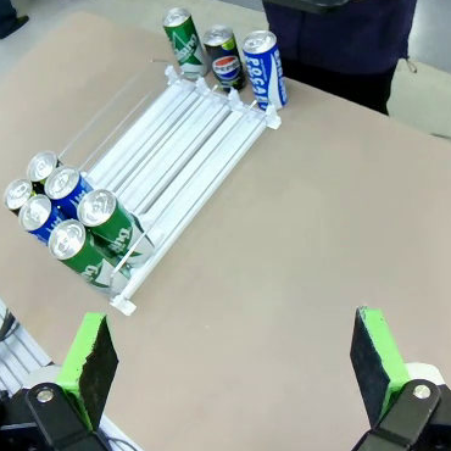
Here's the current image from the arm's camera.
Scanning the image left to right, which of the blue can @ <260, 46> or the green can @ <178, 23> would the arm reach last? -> the blue can
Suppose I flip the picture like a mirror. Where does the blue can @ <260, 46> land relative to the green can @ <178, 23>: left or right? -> left
